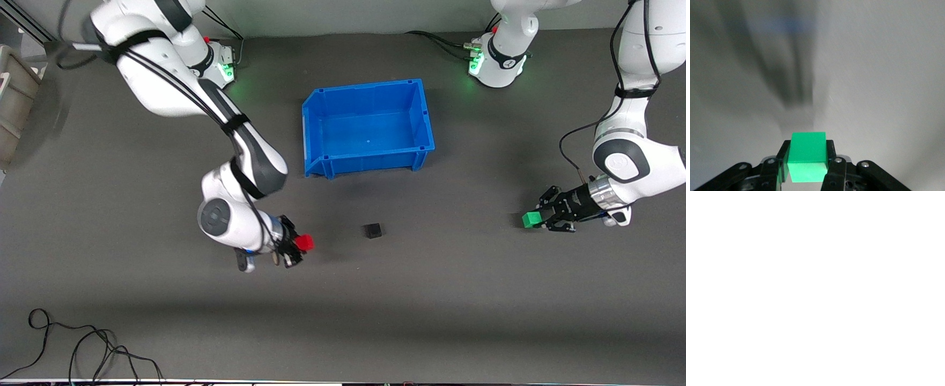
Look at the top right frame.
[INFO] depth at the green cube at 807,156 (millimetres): 134
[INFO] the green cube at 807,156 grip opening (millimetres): 34
